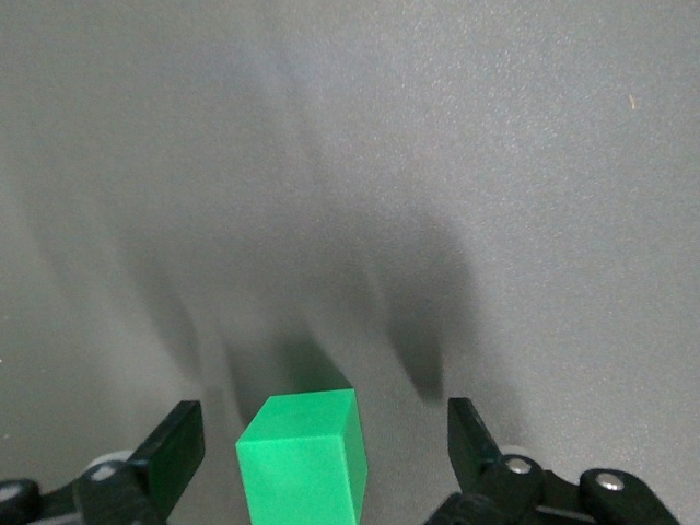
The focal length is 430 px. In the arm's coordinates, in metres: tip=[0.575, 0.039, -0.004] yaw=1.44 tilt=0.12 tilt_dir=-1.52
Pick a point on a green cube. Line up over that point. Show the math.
Green cube: at (302, 459)
Going straight down, the gripper lands at: (326, 427)
Offset right in the picture ≈ 0.000 m
Offset up in the picture ≈ 0.008 m (as if seen from straight overhead; perspective puts the point's pixel below the landing spot)
Picture right, in the arm's axes = (cos(yaw), sin(yaw)) = (cos(1.44), sin(1.44)) = (0.130, 0.991)
Picture up, in the arm's axes = (-sin(yaw), cos(yaw)) = (-0.991, 0.130)
Move = offset right * picture right + offset up * picture up = 0.000 * (0.130, 0.991) + 0.008 * (-0.991, 0.130) = (-0.008, 0.001) m
Target = tip + move = (0.575, 0.039) + (-0.008, 0.001) = (0.567, 0.040) m
Length of the move = sqrt((-0.008)^2 + 0.001^2) = 0.008 m
Lined up before moving (within 0.02 m)? 0.008 < 0.02, so yes
